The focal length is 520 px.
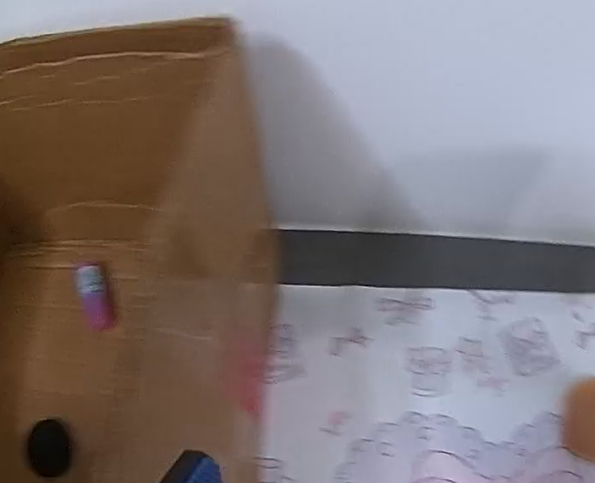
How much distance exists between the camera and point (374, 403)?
33.1 cm

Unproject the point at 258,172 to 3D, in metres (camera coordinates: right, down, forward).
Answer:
(-0.023, -0.039, 0.294)

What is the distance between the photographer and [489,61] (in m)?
0.258

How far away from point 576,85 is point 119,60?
0.253 metres

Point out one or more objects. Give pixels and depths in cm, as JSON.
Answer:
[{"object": "pink tube", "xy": [92, 295], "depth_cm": 36.4}, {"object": "black disc", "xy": [48, 447], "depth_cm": 31.5}, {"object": "open cardboard box", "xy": [206, 291], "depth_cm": 20.6}]

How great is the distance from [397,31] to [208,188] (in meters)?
0.131

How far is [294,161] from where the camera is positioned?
350 mm

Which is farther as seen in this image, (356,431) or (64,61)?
(356,431)

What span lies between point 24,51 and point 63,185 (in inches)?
5.08

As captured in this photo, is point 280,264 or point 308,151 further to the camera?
point 280,264

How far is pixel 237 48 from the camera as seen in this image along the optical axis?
8.85 inches

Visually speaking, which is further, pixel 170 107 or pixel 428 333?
pixel 428 333

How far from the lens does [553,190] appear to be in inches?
13.35

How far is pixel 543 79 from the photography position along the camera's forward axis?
0.854 feet

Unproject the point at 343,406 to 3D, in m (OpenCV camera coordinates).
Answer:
(0.028, 0.109, 0.332)

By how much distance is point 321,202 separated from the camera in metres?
0.384

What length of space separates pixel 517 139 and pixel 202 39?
0.199 m

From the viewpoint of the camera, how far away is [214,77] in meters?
0.199
